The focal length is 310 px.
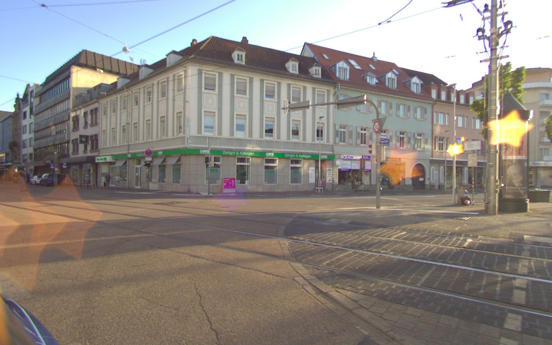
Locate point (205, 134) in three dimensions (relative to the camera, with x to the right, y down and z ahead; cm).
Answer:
(-628, -328, 2716)

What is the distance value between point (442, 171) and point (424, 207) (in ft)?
91.6

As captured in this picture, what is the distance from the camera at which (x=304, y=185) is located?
3125 centimetres

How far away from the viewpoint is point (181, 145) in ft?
88.8

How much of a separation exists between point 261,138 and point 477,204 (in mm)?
18143

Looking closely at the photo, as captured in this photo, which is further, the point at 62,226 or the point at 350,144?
the point at 350,144

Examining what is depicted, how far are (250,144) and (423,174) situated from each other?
2400 centimetres

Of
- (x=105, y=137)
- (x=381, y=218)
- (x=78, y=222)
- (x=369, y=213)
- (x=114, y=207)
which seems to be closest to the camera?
(x=78, y=222)

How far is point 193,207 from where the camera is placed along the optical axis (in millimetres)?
13558

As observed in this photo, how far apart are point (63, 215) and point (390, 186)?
33632mm

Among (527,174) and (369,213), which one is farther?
(527,174)

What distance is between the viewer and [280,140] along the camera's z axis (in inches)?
1184

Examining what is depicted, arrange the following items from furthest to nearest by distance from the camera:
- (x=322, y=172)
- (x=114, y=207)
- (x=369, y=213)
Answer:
(x=322, y=172) → (x=114, y=207) → (x=369, y=213)

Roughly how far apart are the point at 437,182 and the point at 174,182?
107 ft

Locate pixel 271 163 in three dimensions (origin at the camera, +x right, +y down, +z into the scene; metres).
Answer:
(-0.43, -0.91, 32.04)

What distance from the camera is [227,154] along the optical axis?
89.6 ft

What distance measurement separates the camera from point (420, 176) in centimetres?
3874

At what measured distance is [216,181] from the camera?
27.4 meters

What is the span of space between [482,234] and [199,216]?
836 cm

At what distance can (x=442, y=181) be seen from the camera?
1571 inches

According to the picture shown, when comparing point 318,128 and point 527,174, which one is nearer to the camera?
point 527,174

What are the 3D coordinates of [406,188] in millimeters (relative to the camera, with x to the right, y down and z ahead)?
(15785, 1864, 37178)

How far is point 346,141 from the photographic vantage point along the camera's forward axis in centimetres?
3368
